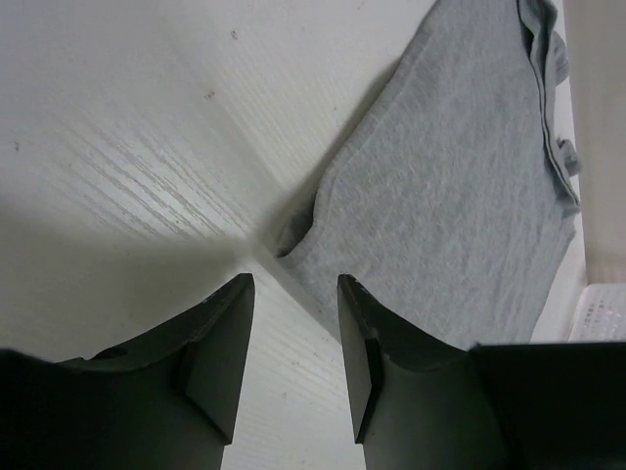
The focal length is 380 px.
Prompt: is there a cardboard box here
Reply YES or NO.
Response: NO

Prompt: The clothes at pixel (450, 196) are less than 200 mm from camera, true? Reply YES or NO.
Response: NO

